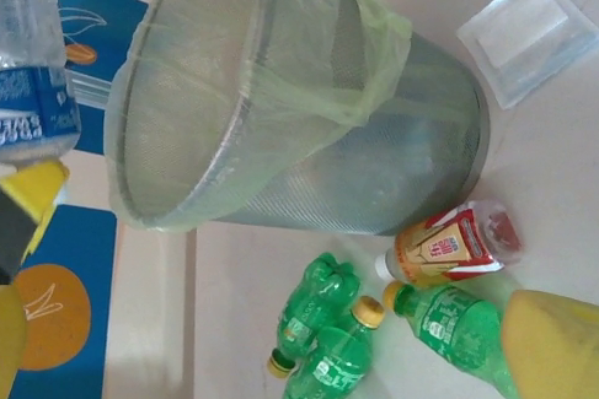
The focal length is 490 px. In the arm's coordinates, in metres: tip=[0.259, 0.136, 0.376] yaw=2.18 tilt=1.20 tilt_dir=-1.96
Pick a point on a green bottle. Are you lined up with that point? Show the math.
Green bottle: pixel (454, 323)
Spot straight below the gripper: right of the picture
Error right in the picture ≈ -0.163 m
Error up in the picture ≈ 0.020 m
Picture right, in the arm's axes = (cos(yaw), sin(yaw)) = (cos(2.18), sin(2.18)) = (-0.572, 0.820)
Picture up, in the arm's axes = (-sin(yaw), cos(yaw)) = (-0.820, -0.572)
Move = error right · picture right + error up · picture up = -0.163 · (-0.572, 0.820) + 0.020 · (-0.820, -0.572) = (0.077, -0.145) m
New position = tip + move = (0.259, 0.136) + (0.077, -0.145) = (0.336, -0.009) m
Length of the move = √(0.077² + (-0.145)²) = 0.164 m
Lined up (within 0.02 m)? 0.164 ≥ 0.02, so no
